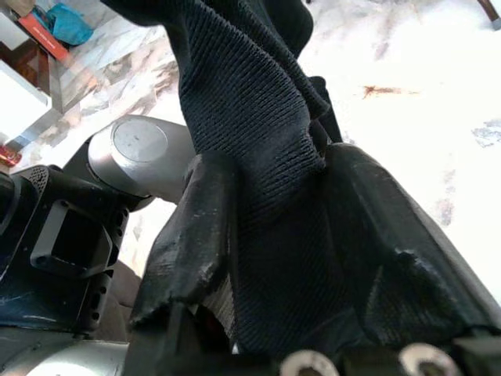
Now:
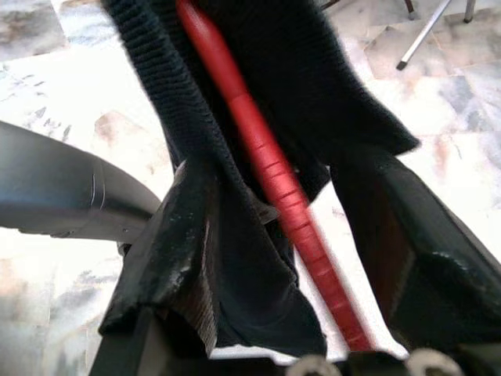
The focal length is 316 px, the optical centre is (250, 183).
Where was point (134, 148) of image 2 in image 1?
hidden
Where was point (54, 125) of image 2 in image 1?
hidden
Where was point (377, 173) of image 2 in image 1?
on the gripper
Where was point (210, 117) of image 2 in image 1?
moved
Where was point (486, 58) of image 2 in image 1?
out of view
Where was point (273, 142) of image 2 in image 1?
moved
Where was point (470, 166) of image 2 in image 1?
out of view
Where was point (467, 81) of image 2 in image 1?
out of view
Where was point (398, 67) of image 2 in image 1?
out of view
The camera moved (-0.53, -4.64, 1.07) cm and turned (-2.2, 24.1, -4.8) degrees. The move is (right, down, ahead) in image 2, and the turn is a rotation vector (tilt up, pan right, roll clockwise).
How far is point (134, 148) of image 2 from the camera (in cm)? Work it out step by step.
Same point in image 1: hidden, so can't triangulate
Depth by eye ~ 101.1 cm
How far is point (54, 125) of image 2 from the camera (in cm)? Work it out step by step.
Same point in image 1: hidden, so can't triangulate
Depth by eye ~ 106.9 cm
